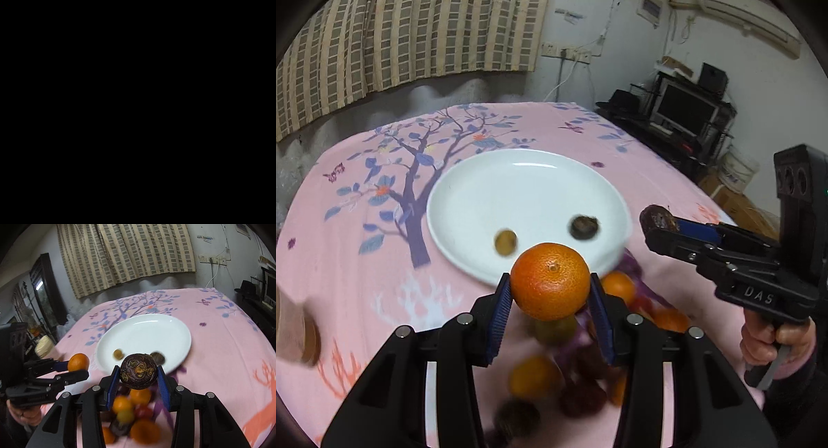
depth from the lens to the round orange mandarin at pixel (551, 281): 10 centimeters
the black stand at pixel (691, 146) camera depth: 90 centimeters
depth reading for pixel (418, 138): 38 centimeters
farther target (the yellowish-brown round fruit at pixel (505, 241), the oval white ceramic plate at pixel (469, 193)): the oval white ceramic plate
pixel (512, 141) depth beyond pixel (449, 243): 22 centimeters
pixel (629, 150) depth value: 47 centimeters
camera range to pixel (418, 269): 20 centimeters
